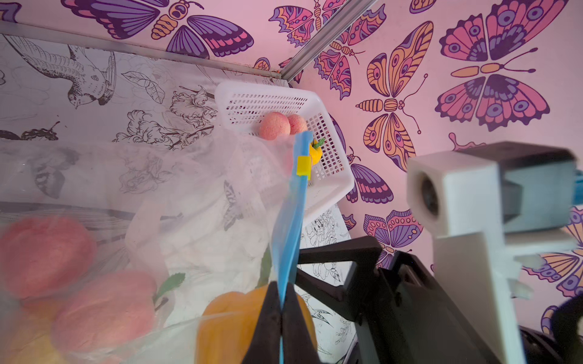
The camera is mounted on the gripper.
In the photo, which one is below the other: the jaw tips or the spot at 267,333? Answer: The spot at 267,333
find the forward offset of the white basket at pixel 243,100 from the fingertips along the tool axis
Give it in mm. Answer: 352 mm
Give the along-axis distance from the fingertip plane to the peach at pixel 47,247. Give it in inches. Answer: 3.2 in
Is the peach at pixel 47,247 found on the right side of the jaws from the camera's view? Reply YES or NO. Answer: NO
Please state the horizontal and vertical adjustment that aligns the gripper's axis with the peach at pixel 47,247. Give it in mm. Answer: 219 mm to the left, 52 mm down
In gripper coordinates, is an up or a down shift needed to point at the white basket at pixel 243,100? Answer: Up
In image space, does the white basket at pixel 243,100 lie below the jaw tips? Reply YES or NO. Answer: NO
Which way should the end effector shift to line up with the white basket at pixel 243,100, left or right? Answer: Left
